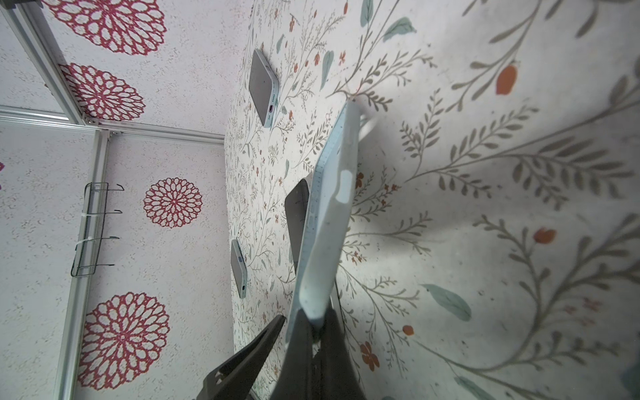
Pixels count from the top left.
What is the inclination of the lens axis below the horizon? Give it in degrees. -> 30°
